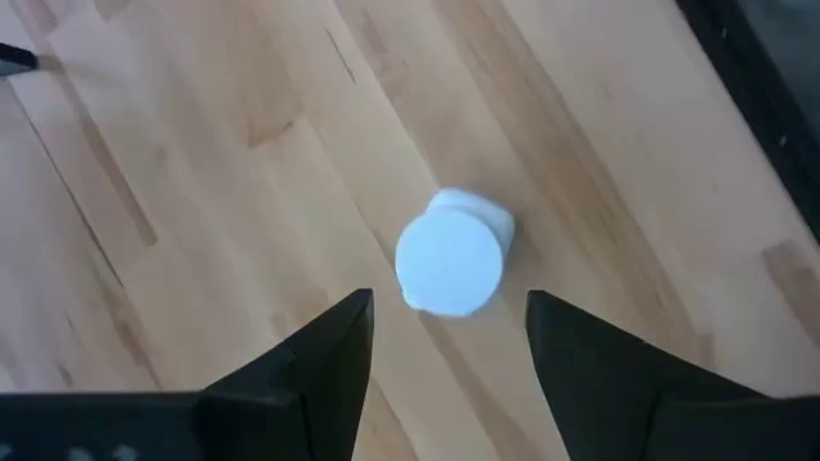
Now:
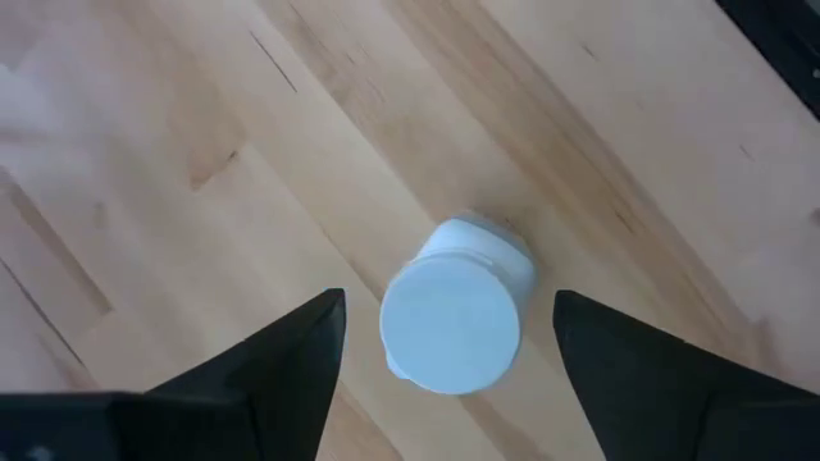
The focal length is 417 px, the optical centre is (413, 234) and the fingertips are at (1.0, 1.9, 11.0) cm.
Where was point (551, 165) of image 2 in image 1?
[550, 167]
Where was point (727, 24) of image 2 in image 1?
[715, 84]
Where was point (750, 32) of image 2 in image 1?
[736, 96]
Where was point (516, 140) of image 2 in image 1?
[525, 142]
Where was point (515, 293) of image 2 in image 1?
[502, 244]
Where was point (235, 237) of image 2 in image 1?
[278, 196]
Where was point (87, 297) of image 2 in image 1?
[136, 226]
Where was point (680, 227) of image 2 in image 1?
[652, 241]
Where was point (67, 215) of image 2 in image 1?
[130, 151]
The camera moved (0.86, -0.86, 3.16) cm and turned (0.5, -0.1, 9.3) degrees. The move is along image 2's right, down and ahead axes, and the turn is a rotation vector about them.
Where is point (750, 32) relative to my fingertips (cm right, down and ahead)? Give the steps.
In image 1: (736, 96)
Lens distortion: small
Without the rotation = (736, 96) rotated by (-0.5, 0.1, -9.3) degrees = (710, 50)
Disparity in x = 710 - 750 = -40 px
Pixels from centre = 710 - 413 = 297 px
Depth = (focal length * move right - pixels from centre * move ahead) / disparity = (417 * 0.86 - 297 * 3.16) / (-40) = (358.62 - 938.52) / (-40) = -579.9 / (-40) = 14.5 cm
Right of the camera ≈ 11.9 cm
Down from the camera ≈ -7.1 cm
Offset = (right, down, depth) - fingertips = (11.9, -7.1, 14.5) - (1.0, 1.9, 11.0) = (10.9, -9.0, 3.5) cm
Between the fingers? no
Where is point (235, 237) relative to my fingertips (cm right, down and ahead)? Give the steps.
In image 1: (278, 196)
Lens distortion: small
Without the rotation = (278, 196) rotated by (-0.5, 0.1, -9.3) degrees = (275, 222)
Disparity in x = 275 - 235 = 40 px
Pixels from centre = 275 - 413 = -138 px
Depth = (focal length * move right - pixels from centre * move ahead) / disparity = (417 * 0.86 - (-138) * 3.16) / 40 = (358.62 - (-436.08)) / 40 = 794.7 / 40 = 19.9 cm
Right of the camera = (x - centre x) * depth / focal length = (235 - 413) * 19.9 / 417 = -8.5 cm
Down from the camera = (y - centre y) * depth / focal length = (237 - 234) * 19.9 / 417 = 0.1 cm
Offset = (right, down, depth) - fingertips = (-8.5, 0.1, 19.9) - (1.0, 1.9, 11.0) = (-9.5, -1.8, 8.9) cm
Between the fingers? no
